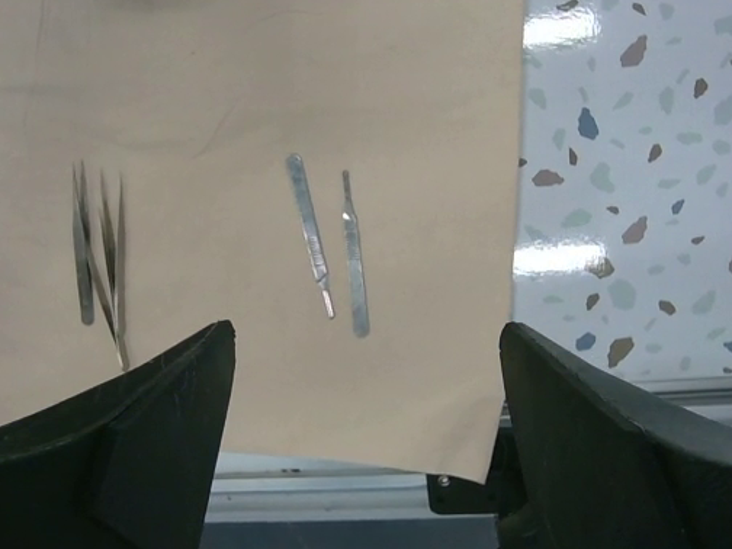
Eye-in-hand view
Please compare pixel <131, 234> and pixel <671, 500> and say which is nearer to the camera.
That would be pixel <671, 500>.
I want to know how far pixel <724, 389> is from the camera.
I'd say 41.3 cm.
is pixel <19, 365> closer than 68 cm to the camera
Yes
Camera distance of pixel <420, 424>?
That's 44.5 cm.
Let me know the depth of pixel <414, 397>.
Maybe 44.2 cm.
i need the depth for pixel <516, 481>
Close to 42.1 cm.
